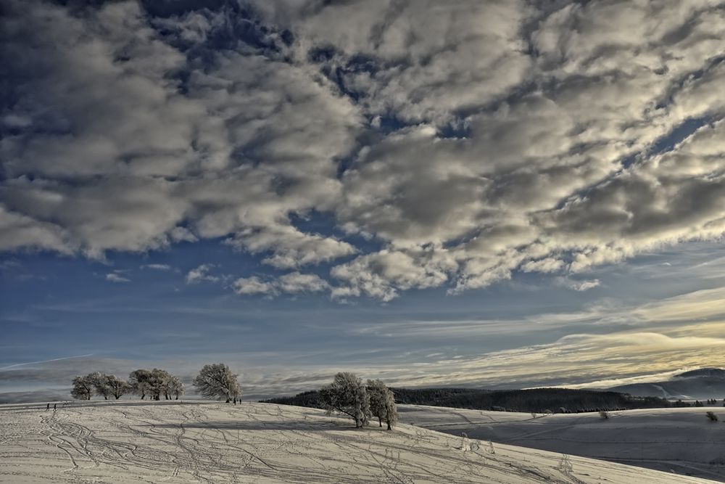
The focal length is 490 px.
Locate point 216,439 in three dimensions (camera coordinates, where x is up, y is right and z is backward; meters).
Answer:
(-20.56, -15.23, -51.56)

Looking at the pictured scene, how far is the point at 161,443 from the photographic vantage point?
48.3m

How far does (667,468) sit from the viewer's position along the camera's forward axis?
59500 millimetres

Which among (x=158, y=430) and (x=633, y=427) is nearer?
(x=158, y=430)

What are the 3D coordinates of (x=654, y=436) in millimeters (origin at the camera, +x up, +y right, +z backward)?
(-28562, 42896, -72688)

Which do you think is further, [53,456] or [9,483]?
[53,456]

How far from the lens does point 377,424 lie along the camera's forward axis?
227ft

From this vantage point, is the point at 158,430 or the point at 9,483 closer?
the point at 9,483

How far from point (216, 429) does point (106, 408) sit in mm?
30110

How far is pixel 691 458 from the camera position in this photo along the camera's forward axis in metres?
63.2

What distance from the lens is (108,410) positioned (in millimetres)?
74375

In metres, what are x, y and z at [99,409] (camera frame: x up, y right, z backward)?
(-25.59, -40.16, -75.56)

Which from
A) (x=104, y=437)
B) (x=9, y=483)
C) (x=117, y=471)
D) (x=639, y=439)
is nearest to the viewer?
(x=9, y=483)

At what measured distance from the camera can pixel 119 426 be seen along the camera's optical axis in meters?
58.6

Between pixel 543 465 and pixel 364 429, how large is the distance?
23.2 metres

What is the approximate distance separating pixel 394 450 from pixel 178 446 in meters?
21.3

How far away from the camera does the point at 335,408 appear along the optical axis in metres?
68.6

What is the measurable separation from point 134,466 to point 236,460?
8307 mm

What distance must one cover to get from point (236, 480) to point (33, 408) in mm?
64140

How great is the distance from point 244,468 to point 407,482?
12.8 m

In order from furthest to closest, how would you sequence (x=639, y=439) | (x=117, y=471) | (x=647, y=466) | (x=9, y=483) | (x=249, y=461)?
(x=639, y=439) → (x=647, y=466) → (x=249, y=461) → (x=117, y=471) → (x=9, y=483)

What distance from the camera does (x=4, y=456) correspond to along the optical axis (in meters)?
39.2

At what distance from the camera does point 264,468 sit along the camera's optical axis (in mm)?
39375
